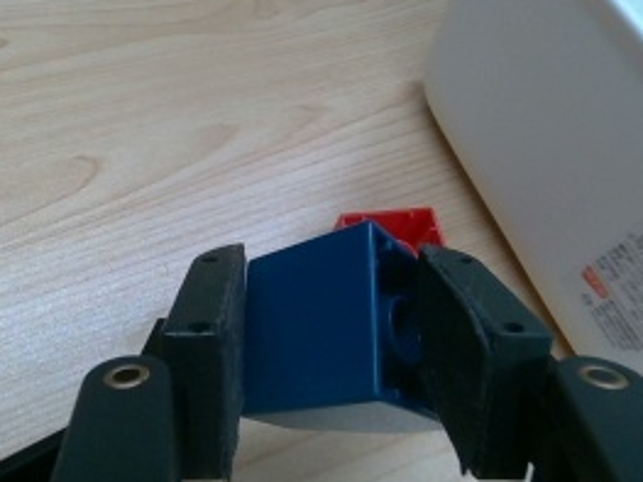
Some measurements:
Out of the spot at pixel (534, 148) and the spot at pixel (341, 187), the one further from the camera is the spot at pixel (341, 187).
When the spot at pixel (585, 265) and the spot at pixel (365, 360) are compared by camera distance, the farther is the spot at pixel (585, 265).
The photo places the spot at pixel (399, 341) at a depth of 96 millimetres.
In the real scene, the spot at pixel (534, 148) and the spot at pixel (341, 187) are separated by 65 millimetres, point to point.
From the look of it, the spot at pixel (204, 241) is 172 millimetres from the camera.
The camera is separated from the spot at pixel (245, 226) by 179 millimetres.
